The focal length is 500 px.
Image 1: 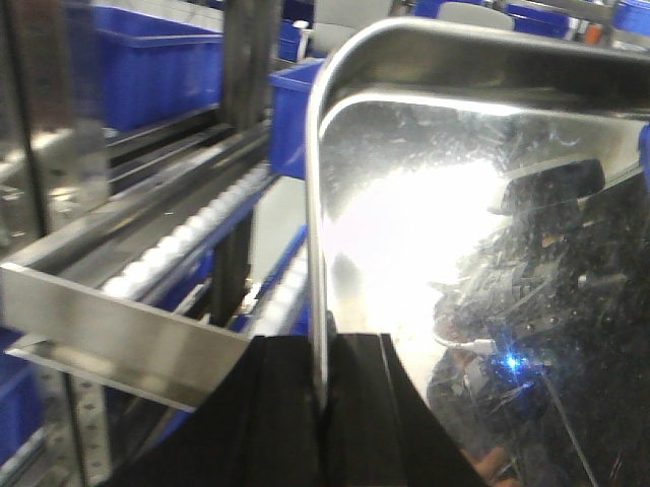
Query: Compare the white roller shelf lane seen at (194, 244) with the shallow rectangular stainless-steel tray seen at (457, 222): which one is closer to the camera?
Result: shallow rectangular stainless-steel tray
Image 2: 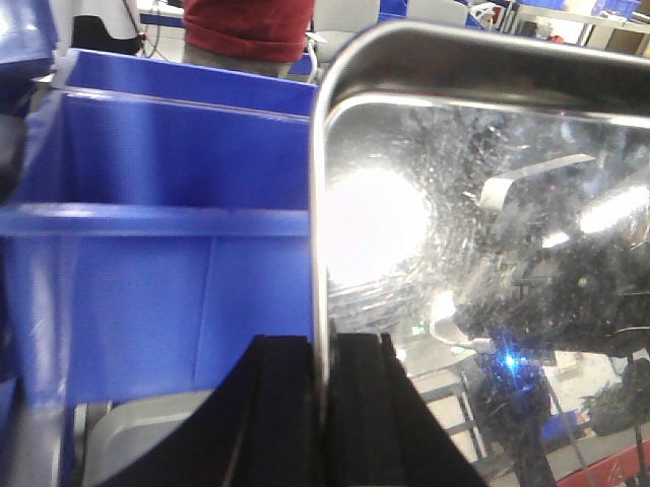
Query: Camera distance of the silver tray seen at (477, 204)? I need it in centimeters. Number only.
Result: 17.5
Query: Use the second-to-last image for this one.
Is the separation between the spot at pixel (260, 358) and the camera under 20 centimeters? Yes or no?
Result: yes
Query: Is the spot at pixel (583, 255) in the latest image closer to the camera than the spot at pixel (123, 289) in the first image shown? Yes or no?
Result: yes
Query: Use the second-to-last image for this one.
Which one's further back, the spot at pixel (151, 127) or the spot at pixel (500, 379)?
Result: spot at pixel (151, 127)
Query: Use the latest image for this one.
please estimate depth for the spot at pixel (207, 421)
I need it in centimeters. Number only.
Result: 8.7
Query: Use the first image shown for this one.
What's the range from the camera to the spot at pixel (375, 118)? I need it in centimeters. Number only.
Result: 20.2
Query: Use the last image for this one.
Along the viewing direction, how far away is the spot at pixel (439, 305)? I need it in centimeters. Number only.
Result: 17.1
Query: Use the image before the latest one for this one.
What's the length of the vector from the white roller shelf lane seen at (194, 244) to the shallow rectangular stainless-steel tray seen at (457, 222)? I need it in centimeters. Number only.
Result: 49.5
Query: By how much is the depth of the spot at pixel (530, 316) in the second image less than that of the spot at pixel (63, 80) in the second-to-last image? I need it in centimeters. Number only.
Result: 27.5
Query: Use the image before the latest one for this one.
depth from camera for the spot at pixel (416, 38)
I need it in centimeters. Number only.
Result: 17.8
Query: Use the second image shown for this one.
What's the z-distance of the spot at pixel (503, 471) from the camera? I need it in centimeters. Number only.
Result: 19.4
